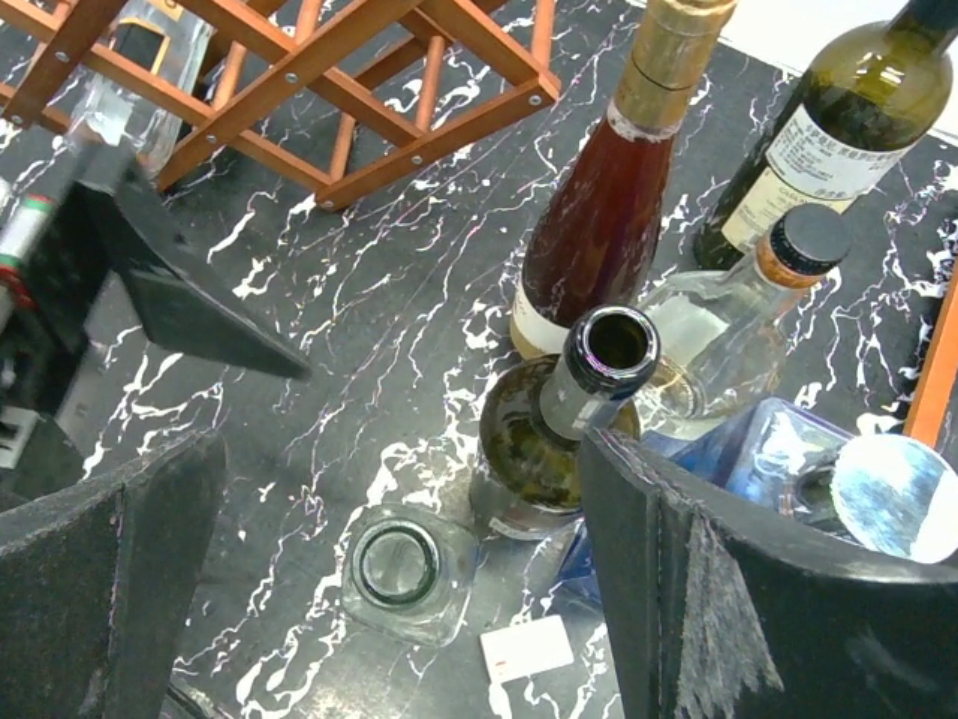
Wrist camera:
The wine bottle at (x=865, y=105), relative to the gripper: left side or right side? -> right
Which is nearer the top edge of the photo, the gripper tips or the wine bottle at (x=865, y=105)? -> the wine bottle at (x=865, y=105)
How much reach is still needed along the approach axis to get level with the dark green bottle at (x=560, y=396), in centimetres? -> 6.1 centimeters
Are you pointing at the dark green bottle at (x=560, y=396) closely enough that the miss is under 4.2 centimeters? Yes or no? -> no
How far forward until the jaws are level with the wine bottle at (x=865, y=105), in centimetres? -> 24.4 centimeters
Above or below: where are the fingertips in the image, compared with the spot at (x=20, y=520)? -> above
